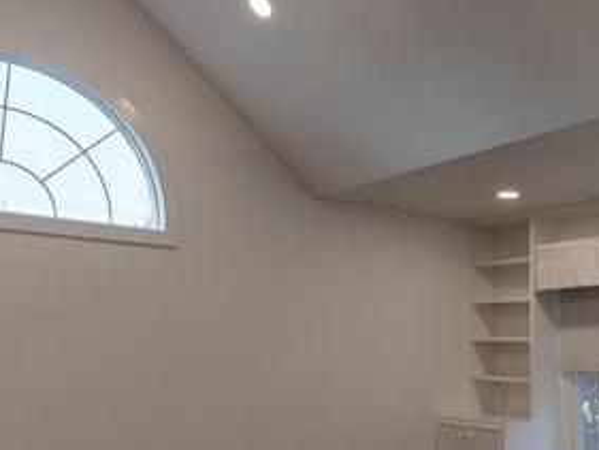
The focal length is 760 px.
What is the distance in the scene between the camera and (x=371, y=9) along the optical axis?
3718 mm

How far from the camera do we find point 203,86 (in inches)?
204

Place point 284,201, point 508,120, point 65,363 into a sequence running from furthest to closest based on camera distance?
point 284,201, point 65,363, point 508,120

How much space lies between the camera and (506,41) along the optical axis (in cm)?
332

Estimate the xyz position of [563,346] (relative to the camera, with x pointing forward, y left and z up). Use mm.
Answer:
(5429, -1964, -908)

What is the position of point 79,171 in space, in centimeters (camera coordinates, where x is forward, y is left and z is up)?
(475, 124, 30)

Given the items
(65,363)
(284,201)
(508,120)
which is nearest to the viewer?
(508,120)

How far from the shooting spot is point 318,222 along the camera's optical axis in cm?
550

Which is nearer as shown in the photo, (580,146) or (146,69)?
(580,146)

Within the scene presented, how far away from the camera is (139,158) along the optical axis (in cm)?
497

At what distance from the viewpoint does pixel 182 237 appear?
195 inches

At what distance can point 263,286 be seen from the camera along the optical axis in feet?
17.1

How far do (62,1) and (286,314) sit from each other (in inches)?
91.9

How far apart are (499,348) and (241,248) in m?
2.34

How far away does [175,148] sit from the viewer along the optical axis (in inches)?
198

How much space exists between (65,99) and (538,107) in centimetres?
278

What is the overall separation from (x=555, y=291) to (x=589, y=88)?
252 cm

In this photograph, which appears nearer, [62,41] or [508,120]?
[508,120]

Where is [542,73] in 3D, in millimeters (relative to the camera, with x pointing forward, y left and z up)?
(3338, -1097, 689)

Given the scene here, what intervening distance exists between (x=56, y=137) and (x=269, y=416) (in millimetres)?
2152

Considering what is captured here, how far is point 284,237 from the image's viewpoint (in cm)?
535

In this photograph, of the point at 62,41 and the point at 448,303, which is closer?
the point at 62,41

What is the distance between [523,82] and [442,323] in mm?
2862
